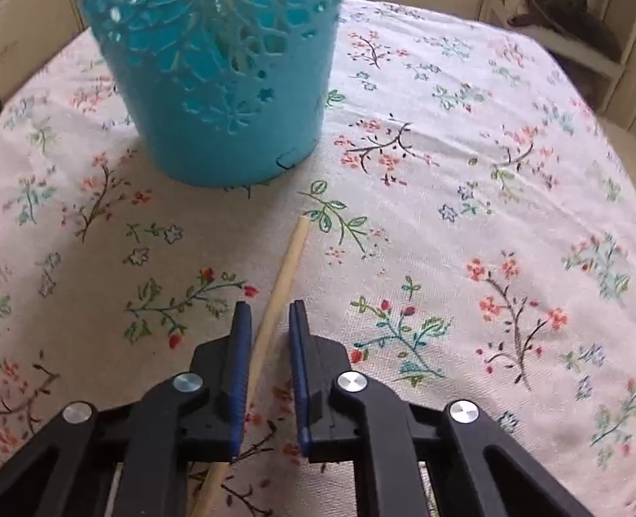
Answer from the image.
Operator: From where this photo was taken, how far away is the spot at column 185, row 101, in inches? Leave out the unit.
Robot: 4.6
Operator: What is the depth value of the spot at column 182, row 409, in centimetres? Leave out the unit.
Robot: 7.0
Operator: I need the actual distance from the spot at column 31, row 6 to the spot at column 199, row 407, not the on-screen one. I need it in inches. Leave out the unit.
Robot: 58.2
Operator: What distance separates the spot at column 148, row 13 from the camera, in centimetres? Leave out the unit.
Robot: 8.2
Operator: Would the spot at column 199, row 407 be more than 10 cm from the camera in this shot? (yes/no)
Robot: no
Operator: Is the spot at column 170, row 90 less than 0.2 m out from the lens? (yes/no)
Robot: yes
